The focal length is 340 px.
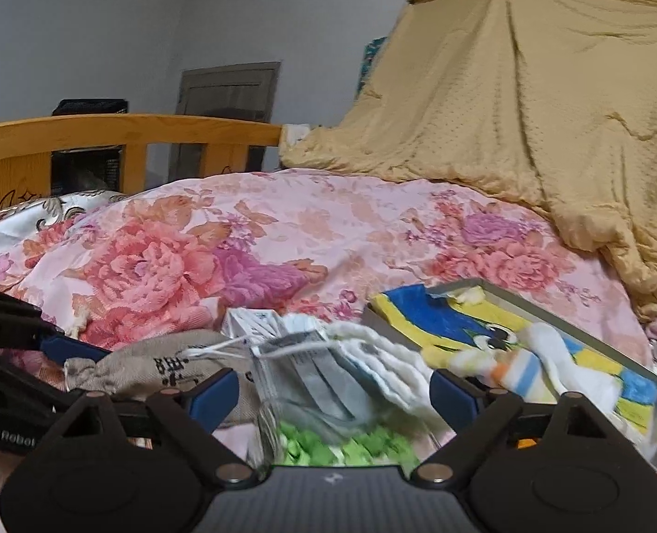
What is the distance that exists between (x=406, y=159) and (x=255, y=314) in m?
0.684

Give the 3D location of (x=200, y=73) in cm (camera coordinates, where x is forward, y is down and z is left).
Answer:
(182.9, -123.5, 80.8)

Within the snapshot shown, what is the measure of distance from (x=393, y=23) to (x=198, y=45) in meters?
1.369

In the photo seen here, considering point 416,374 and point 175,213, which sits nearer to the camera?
point 416,374

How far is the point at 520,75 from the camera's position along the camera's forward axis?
2.621 ft

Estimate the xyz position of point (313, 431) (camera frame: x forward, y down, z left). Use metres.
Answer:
(0.173, 0.090, 0.009)

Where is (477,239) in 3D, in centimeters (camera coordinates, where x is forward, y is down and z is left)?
(62.4, -5.5, -28.8)

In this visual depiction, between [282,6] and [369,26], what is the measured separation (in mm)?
563

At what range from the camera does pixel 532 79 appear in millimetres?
779

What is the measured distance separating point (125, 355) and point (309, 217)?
392mm

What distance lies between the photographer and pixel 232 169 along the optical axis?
73.3cm

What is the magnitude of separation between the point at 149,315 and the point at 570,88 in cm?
114.3

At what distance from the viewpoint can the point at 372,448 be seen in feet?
0.569

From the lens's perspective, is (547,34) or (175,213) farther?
(547,34)

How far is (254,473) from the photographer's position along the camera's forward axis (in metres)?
0.054

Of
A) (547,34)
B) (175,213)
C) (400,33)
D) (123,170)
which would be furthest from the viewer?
(400,33)

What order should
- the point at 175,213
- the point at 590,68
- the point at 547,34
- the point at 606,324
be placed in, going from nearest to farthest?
the point at 175,213
the point at 606,324
the point at 590,68
the point at 547,34

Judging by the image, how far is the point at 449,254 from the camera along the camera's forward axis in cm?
57.7

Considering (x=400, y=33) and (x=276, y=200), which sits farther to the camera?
(x=400, y=33)

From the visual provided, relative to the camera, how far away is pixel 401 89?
1047 mm

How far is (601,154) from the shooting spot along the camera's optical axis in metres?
0.671

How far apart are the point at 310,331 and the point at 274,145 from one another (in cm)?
72.8

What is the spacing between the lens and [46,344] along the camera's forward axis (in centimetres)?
14.9
